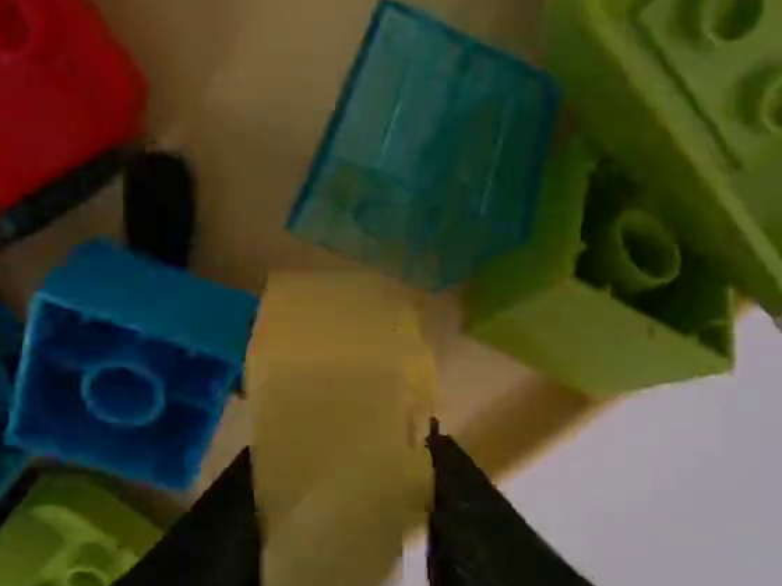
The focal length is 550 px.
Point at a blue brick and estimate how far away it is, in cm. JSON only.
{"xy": [126, 363], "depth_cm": 8.5}
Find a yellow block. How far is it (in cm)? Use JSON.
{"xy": [344, 399], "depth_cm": 6.8}
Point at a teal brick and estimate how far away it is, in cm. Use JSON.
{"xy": [425, 141], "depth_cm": 8.4}
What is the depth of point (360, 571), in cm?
7.3
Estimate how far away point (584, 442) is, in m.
0.127
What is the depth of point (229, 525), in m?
0.068
